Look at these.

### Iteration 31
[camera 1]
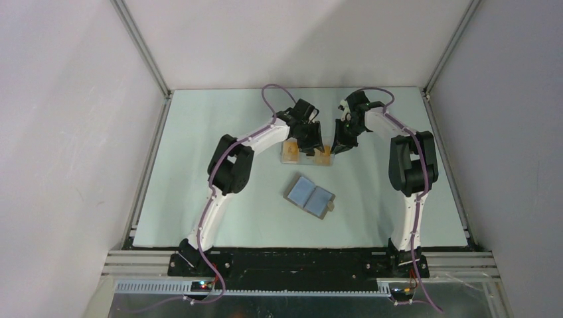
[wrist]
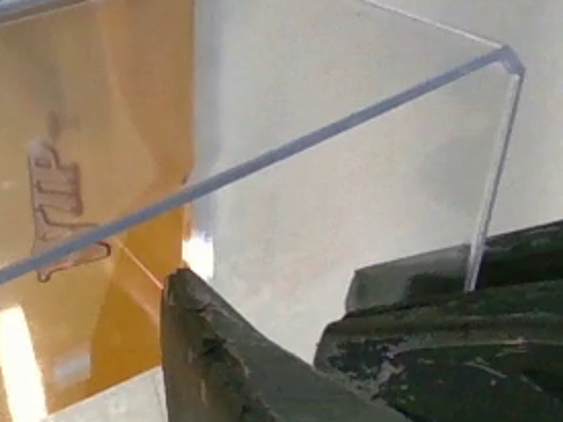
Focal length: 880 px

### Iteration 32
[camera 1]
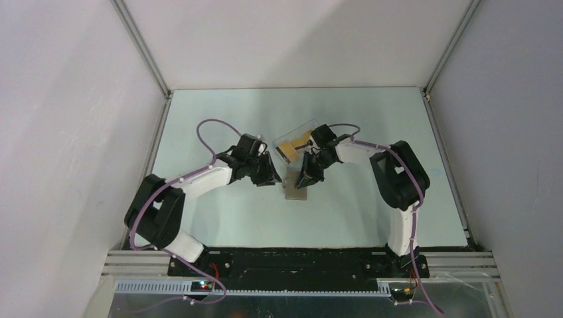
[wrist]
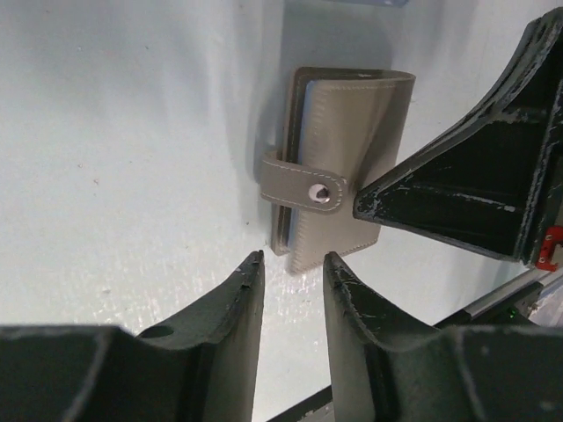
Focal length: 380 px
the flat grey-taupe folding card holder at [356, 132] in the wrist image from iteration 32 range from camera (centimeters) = 19.1
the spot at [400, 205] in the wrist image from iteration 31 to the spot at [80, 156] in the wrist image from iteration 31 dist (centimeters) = 11.4
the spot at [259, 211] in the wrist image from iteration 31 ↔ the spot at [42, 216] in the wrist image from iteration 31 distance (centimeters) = 6.6
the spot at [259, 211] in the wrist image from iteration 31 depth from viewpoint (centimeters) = 20.9
